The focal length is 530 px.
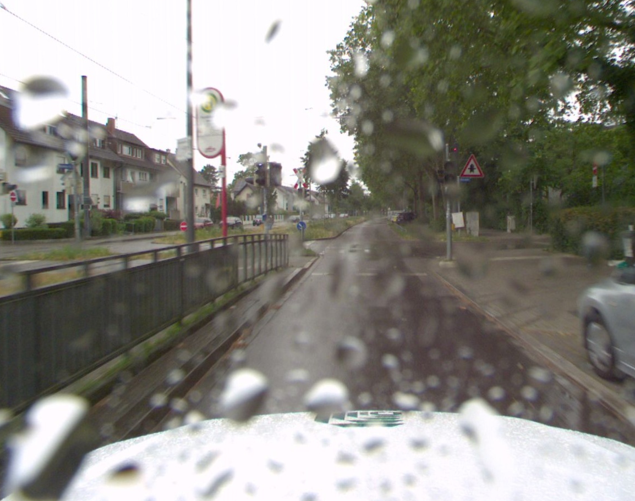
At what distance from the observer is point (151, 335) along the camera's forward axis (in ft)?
18.5

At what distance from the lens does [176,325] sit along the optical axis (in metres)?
6.21

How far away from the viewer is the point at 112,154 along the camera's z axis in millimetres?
51678

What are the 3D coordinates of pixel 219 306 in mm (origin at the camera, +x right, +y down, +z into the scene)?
(-1328, 754, 7545)

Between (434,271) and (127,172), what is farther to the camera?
(127,172)

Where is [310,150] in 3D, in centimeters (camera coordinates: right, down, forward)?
(-38, -698, 3718)

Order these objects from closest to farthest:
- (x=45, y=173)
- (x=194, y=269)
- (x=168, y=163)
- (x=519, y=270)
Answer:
(x=194, y=269) < (x=519, y=270) < (x=45, y=173) < (x=168, y=163)

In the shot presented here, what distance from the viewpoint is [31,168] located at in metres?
40.6

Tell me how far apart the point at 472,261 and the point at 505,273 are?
3.11 meters

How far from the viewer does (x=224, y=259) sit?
8.44 m

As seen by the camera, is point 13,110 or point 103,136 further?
point 103,136

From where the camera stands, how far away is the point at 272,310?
8.41 m

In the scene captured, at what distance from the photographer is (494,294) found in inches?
378

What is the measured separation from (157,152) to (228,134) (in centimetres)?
5930

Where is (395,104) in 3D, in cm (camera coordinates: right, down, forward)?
(512, -935, 3370)

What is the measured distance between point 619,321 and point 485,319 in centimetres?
344

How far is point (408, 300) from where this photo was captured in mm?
9349

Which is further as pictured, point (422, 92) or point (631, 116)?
point (422, 92)

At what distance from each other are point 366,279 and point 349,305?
354cm

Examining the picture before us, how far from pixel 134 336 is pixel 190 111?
139 inches

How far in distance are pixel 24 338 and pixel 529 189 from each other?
30.5 meters

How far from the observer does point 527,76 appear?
8.69 m

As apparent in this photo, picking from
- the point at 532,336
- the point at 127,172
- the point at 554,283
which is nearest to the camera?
the point at 532,336
